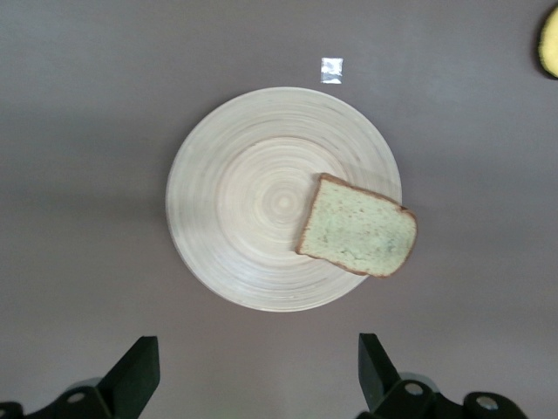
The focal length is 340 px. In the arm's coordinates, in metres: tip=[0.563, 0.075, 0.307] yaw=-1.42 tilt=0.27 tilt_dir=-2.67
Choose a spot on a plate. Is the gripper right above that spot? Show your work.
Plate: at (247, 168)
Where the gripper would land: (253, 182)
Offset right in the image ≈ -0.007 m
Offset up in the image ≈ 0.019 m
Image right, in the arm's axes = (cos(yaw), sin(yaw)) = (cos(-1.42), sin(-1.42)) = (0.150, -0.989)
Image up, in the arm's axes = (-sin(yaw), cos(yaw)) = (0.989, 0.150)
Move = offset right × image right + offset up × image up = -0.007 × (0.150, -0.989) + 0.019 × (0.989, 0.150) = (0.018, 0.010) m
Goal = tip + move = (0.563, 0.075) + (0.018, 0.010) = (0.581, 0.085) m
Length of the move = √(0.018² + 0.010²) = 0.021 m
Lined up (within 0.02 m)? 0.021 ≥ 0.02, so no
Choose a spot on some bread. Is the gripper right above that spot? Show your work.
Bread: at (357, 229)
Where the gripper would land: (253, 182)
Offset right in the image ≈ 0.134 m
Offset up in the image ≈ -0.059 m
Image right, in the arm's axes = (cos(yaw), sin(yaw)) = (cos(-1.42), sin(-1.42)) = (0.150, -0.989)
Image up, in the arm's axes = (-sin(yaw), cos(yaw)) = (0.989, 0.150)
Move = offset right × image right + offset up × image up = 0.134 × (0.150, -0.989) + (-0.059) × (0.989, 0.150) = (-0.038, -0.141) m
Goal = tip + move = (0.563, 0.075) + (-0.038, -0.141) = (0.525, -0.066) m
Length of the move = √((-0.038)² + (-0.141)²) = 0.146 m
Lined up (within 0.02 m)? 0.146 ≥ 0.02, so no
